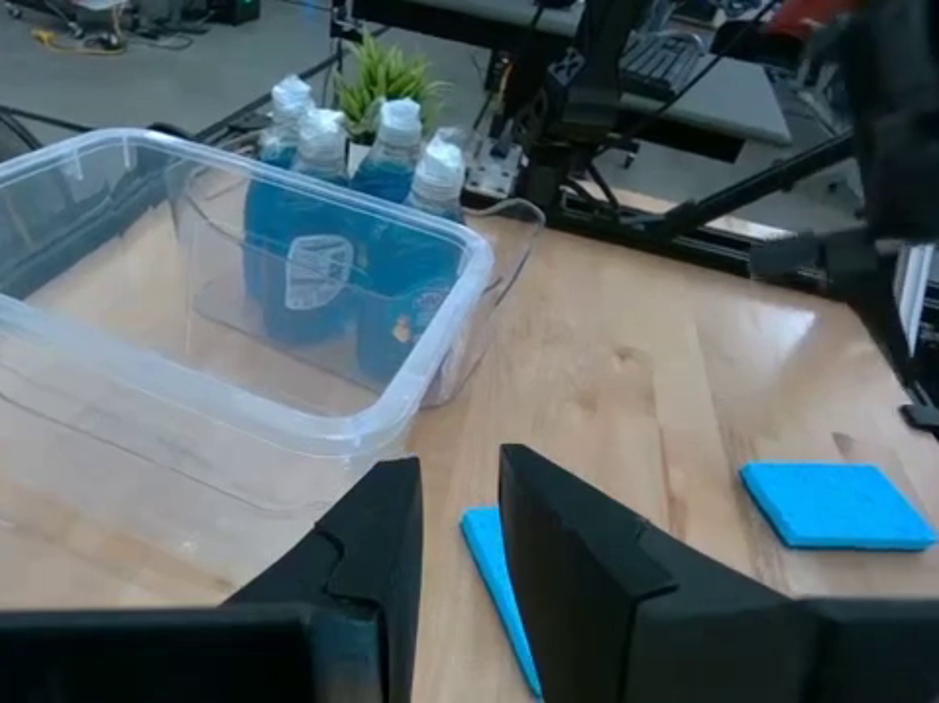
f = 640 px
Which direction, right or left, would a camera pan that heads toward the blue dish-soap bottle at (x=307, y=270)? Left.
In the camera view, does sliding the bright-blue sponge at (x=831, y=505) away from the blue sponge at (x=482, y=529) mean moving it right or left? Right.
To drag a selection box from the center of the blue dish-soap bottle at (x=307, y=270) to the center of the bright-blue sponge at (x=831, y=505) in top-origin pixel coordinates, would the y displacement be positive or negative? Positive.
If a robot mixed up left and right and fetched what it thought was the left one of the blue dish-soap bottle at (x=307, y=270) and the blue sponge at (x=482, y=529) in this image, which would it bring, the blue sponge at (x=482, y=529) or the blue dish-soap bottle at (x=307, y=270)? The blue sponge.
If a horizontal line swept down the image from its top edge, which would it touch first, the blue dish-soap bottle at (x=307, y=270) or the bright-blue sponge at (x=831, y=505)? The blue dish-soap bottle.
